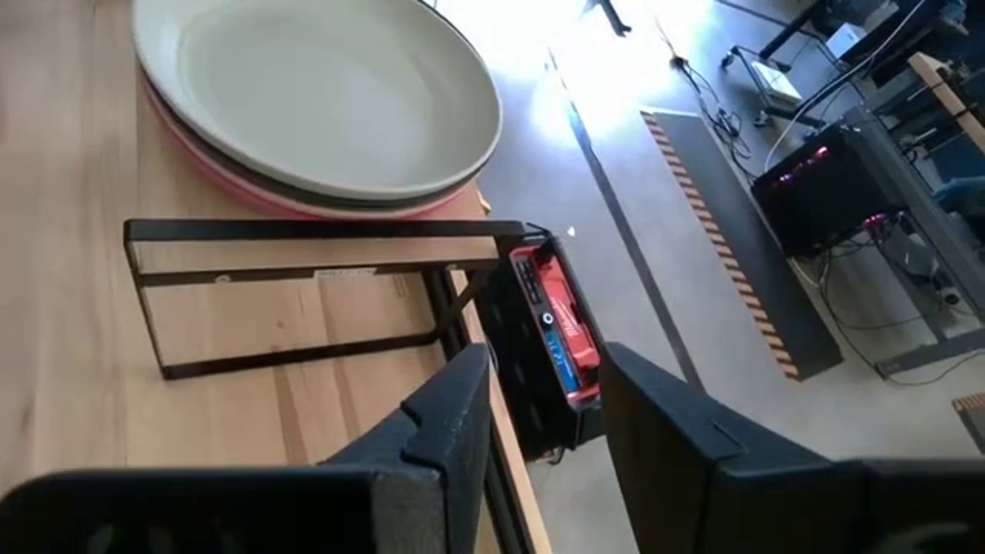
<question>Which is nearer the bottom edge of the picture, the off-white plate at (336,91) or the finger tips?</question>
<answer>the finger tips</answer>
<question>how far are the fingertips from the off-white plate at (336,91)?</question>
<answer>25.4 cm</answer>
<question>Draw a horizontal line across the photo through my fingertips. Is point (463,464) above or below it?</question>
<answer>below</answer>
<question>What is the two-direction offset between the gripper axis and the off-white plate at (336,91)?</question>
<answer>11.0 cm left / 5.5 cm up</answer>
